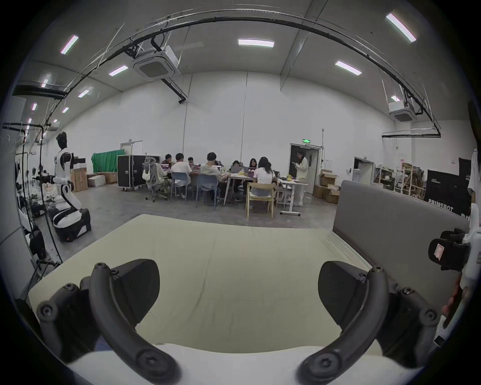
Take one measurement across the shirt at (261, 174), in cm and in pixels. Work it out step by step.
Physical size ≈ 38.9 cm
Edges: (253, 174), (272, 176)
Size in the image = sqrt((272 - 253)^2 + (176 - 174)^2) = 19 px
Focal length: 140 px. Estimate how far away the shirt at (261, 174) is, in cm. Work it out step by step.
Depth = focal length * physical size / size in the image = 140 * 38.9 / 19 = 286.6 cm
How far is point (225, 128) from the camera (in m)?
5.552
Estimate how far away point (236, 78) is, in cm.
504.0
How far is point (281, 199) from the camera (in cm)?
413.1
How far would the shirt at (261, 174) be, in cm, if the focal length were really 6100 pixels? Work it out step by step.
Depth = focal length * physical size / size in the image = 6100 * 38.9 / 19 = 12488.9 cm
